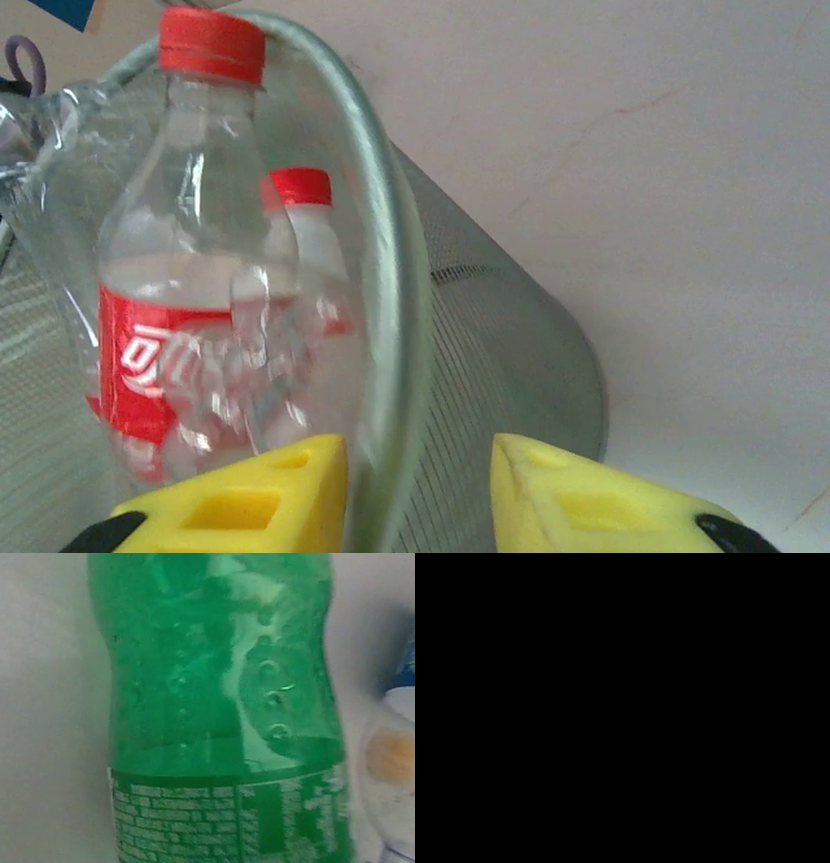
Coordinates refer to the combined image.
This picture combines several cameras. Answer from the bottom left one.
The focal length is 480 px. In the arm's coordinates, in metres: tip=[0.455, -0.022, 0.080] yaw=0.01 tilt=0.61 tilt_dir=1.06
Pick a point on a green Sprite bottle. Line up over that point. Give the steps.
Green Sprite bottle: pixel (217, 748)
Going straight down, the gripper lands at: (190, 849)
Error right in the picture ≈ 0.006 m
Error up in the picture ≈ 0.020 m
Picture right, in the arm's axes = (cos(yaw), sin(yaw)) = (cos(0.01), sin(0.01)) = (1.000, 0.010)
Picture up, in the arm's axes = (-sin(yaw), cos(yaw)) = (-0.010, 1.000)
Move = error right × picture right + error up × picture up = 0.006 × (1.000, 0.010) + 0.020 × (-0.010, 1.000) = (0.006, 0.020) m
Target = tip + move = (0.455, -0.022) + (0.006, 0.020) = (0.461, -0.002) m
Length of the move = √(0.006² + 0.020²) = 0.021 m
Lined up to begin with (within 0.02 m)? 0.021 ≥ 0.02, so no
